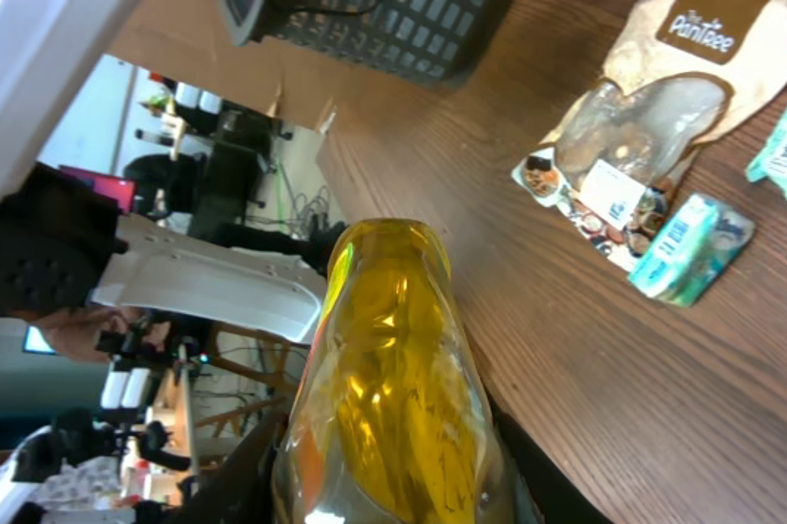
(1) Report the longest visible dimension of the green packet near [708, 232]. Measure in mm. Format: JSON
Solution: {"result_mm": 72}
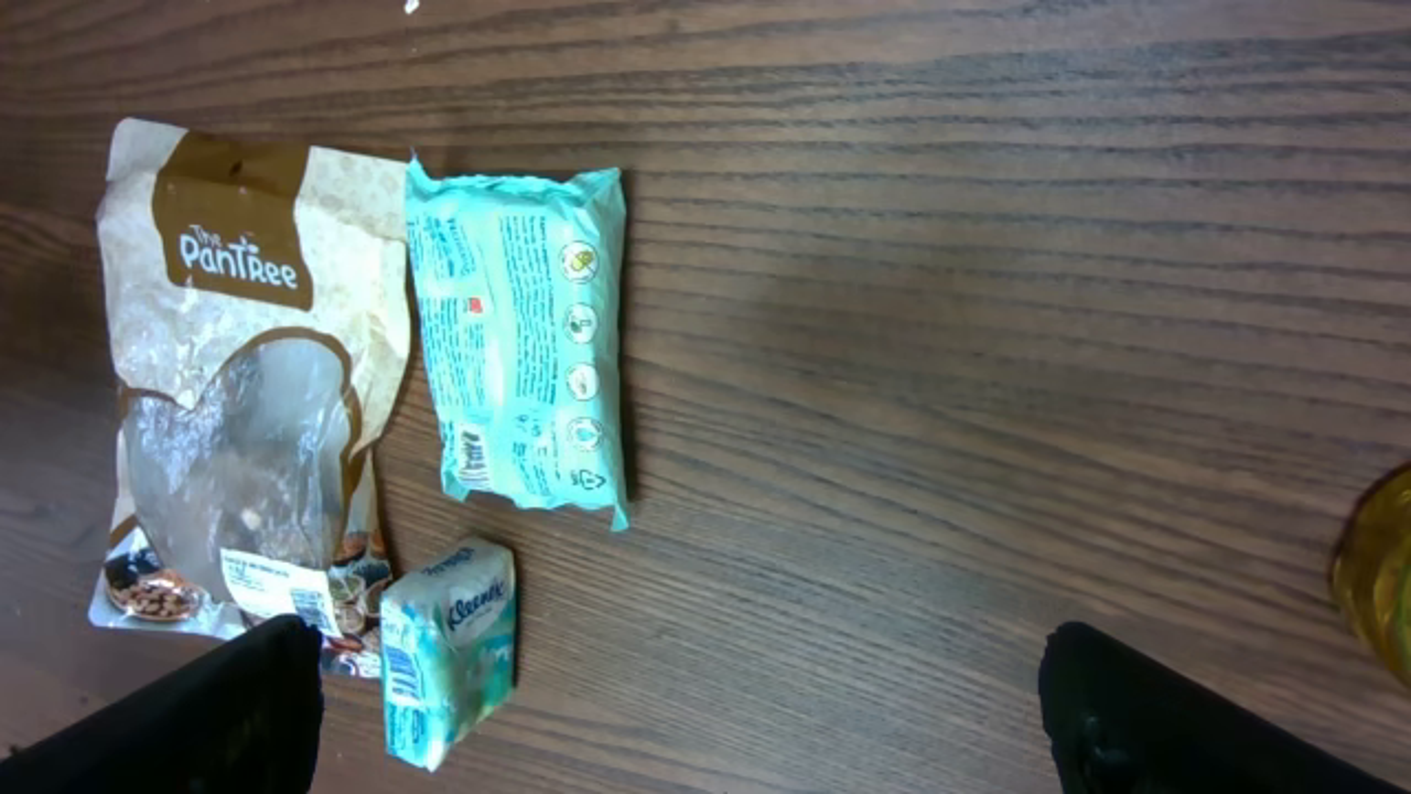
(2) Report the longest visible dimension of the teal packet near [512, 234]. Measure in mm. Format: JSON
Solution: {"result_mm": 116}
